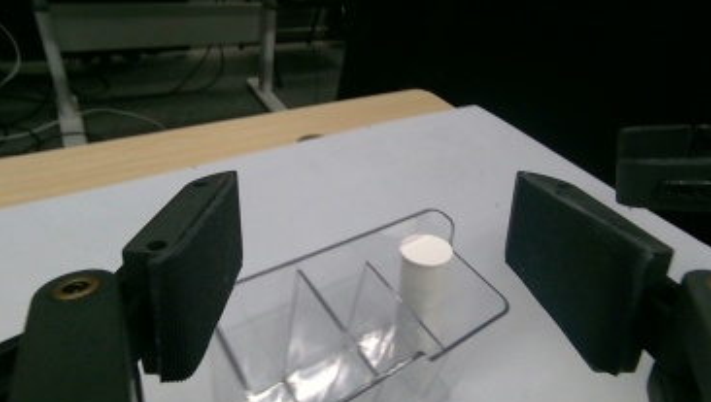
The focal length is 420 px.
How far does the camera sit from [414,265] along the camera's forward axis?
211mm

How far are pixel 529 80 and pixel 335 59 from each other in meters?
1.513

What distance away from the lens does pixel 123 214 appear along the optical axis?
1.051 feet

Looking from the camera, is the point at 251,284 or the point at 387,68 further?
the point at 387,68

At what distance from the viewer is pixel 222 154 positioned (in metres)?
0.433

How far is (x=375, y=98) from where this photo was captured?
0.599 metres

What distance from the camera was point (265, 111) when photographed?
1.765 metres

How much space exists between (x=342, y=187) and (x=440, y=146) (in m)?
0.148

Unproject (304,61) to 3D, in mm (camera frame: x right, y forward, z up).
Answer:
(-275, 2238, 748)

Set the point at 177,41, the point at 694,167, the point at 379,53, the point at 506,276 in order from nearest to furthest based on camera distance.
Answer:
the point at 694,167
the point at 506,276
the point at 379,53
the point at 177,41

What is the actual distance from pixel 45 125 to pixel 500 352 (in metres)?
1.645

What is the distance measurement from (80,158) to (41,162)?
0.031 meters

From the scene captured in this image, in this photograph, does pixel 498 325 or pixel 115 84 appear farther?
pixel 115 84

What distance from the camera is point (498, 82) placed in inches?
43.03

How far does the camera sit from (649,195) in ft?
0.682

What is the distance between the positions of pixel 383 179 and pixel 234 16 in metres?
1.471

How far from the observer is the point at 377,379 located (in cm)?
14.5

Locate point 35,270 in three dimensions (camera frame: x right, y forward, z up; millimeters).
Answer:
(-209, 270, -46)

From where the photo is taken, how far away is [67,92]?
1395 millimetres

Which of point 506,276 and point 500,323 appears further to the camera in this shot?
point 506,276

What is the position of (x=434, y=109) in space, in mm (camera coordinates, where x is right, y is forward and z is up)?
(112, 602, 130)

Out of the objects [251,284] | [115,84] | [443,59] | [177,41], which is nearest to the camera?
[251,284]

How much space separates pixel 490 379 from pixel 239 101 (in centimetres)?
171.4
